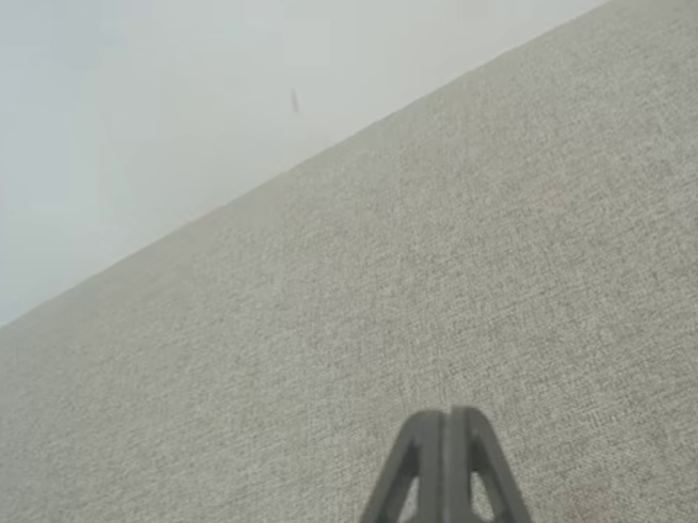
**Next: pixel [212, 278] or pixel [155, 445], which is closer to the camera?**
pixel [155, 445]

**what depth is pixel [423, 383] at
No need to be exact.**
21 centimeters

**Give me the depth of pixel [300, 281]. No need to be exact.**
30 centimeters

